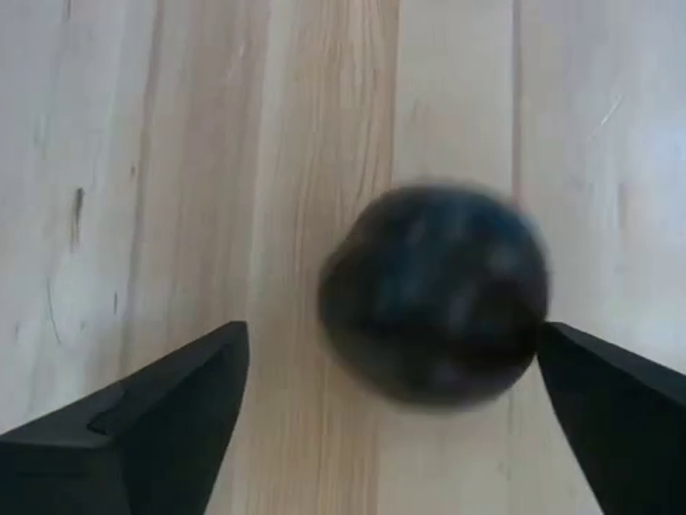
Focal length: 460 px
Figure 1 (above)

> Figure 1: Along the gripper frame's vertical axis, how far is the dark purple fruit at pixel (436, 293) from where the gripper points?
On the wrist cam picture, the dark purple fruit at pixel (436, 293) is away from where the fingers aim, vertically, by 14 millimetres up.
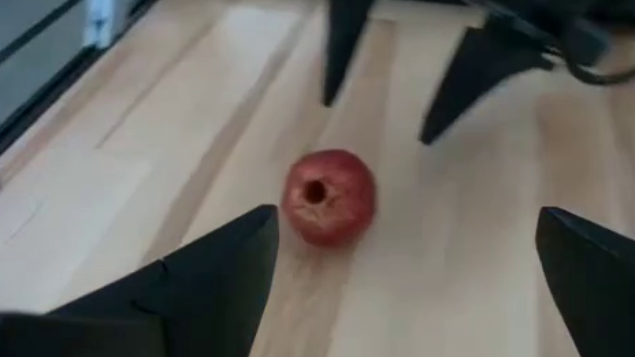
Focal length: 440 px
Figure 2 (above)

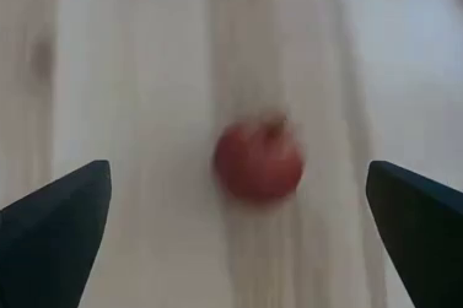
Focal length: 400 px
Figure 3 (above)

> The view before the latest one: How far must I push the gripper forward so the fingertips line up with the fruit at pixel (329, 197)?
The remaining forward travel before the fingers are even with the fruit at pixel (329, 197) is 80 millimetres.
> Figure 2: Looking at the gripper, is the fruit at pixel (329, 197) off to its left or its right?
Measured against the claw, the fruit at pixel (329, 197) lies left.
